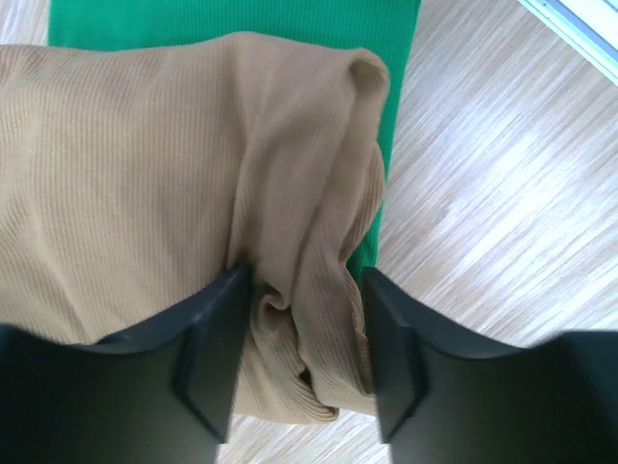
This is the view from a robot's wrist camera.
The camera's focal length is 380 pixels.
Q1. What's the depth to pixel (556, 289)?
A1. 18.5 centimetres

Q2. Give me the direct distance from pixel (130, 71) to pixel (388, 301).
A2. 12.1 centimetres

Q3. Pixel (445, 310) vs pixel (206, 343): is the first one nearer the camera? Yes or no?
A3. no

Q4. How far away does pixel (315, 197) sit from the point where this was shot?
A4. 12.8 centimetres

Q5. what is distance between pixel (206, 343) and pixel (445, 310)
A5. 14.9 centimetres

